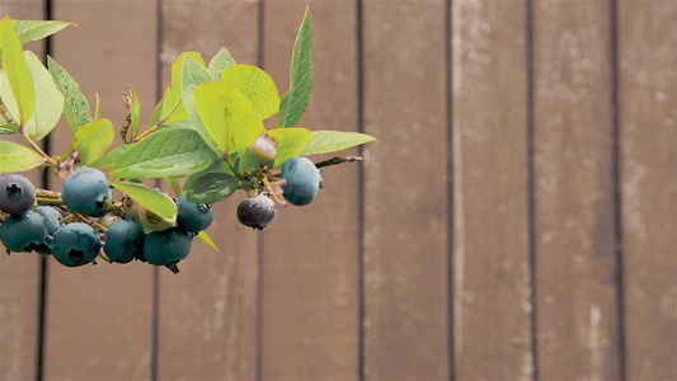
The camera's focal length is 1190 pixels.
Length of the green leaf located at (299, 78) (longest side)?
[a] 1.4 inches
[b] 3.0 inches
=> [a] 1.4 inches
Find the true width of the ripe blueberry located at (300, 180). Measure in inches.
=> 0.6 inches
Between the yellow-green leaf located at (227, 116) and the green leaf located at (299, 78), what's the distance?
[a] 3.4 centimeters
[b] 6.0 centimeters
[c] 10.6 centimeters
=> [a] 3.4 centimeters
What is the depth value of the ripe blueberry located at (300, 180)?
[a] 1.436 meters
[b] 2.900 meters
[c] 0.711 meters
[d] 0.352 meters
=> [d] 0.352 meters
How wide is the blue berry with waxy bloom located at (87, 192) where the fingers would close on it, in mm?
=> 15 millimeters
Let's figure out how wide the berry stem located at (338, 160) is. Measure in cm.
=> 0.2 centimeters
